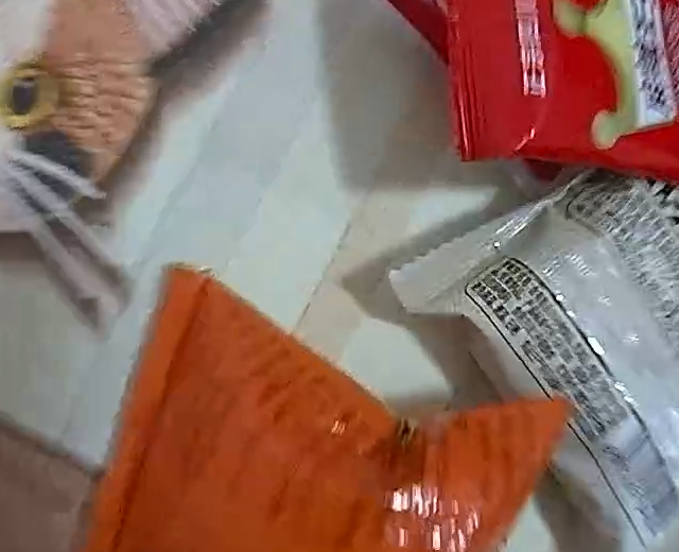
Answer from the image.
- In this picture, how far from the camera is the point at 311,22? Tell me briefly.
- 150 mm.
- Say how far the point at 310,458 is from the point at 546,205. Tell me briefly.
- approx 80 mm
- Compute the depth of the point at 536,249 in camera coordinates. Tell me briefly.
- Around 144 mm.
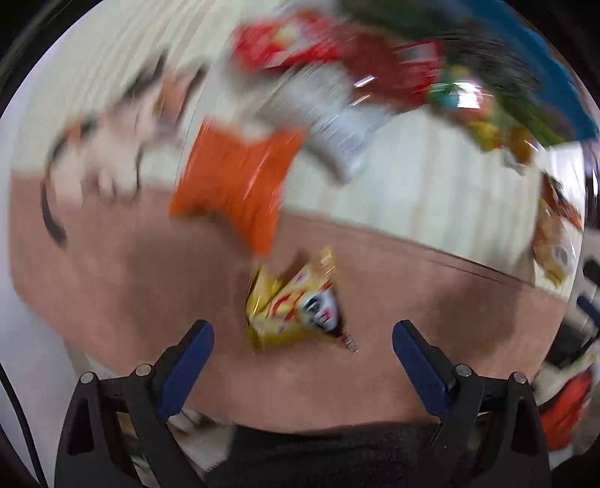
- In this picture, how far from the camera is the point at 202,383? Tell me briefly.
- 207 mm.
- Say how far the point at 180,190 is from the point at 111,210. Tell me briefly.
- approx 99 mm
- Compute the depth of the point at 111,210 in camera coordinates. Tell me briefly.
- Around 170 mm.
